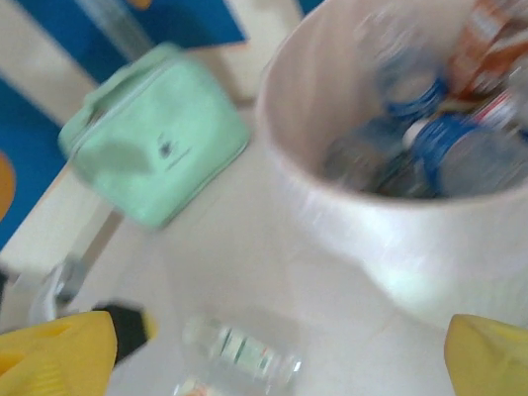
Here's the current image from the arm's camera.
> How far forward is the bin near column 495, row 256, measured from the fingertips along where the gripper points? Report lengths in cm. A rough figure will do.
Estimated 11 centimeters.
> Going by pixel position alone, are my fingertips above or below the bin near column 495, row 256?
In the photo, the fingertips are below the bin near column 495, row 256.
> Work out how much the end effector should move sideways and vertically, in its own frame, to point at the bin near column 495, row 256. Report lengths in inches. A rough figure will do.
Go 5 inches right and 2 inches down.
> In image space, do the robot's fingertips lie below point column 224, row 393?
No.
